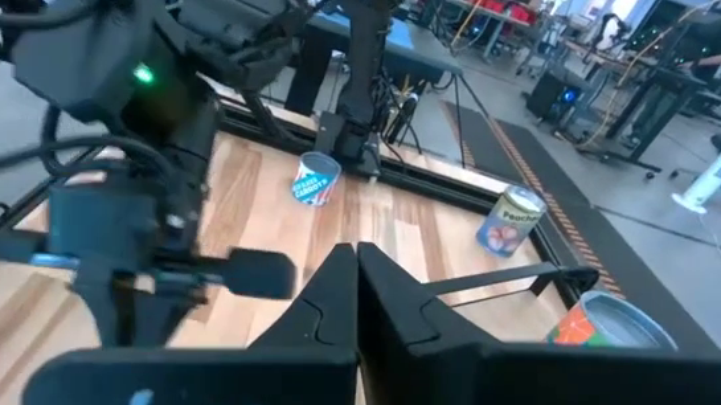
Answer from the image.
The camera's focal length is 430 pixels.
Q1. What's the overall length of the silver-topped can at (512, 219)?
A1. Somewhere around 11.7 centimeters.

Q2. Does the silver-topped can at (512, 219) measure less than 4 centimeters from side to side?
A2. No

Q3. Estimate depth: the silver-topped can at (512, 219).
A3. 68.3 centimeters, roughly.

